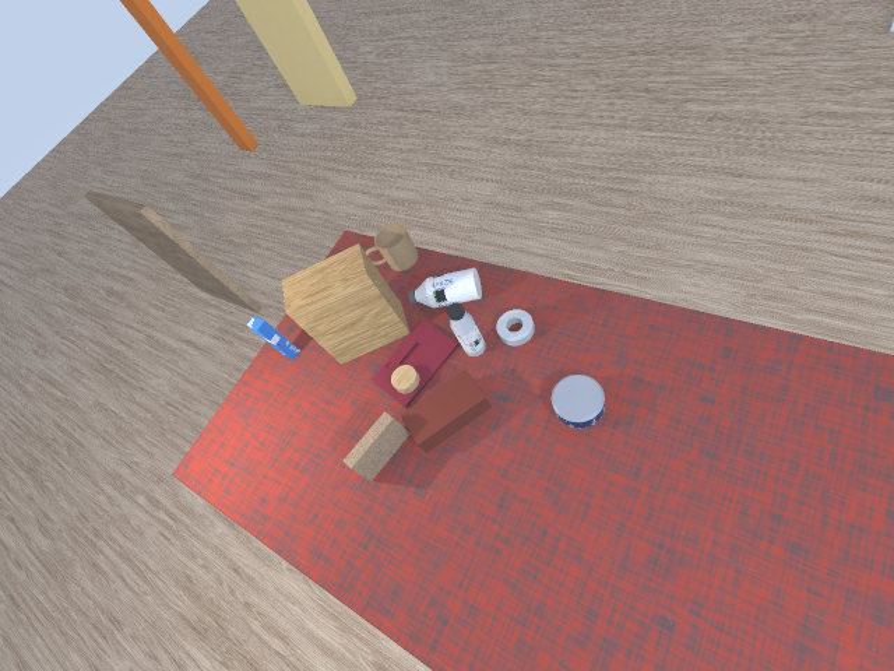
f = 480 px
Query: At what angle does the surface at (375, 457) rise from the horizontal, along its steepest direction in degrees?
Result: 90°
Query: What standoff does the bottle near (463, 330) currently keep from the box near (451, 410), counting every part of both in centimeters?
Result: 4.9cm
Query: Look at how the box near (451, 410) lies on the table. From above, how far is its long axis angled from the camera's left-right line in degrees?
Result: 30°
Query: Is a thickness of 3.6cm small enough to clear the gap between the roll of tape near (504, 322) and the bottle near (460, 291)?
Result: yes
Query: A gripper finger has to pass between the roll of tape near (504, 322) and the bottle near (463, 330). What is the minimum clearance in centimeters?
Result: 3.0cm
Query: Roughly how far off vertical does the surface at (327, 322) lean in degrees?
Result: 0°
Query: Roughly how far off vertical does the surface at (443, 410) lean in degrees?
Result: 90°
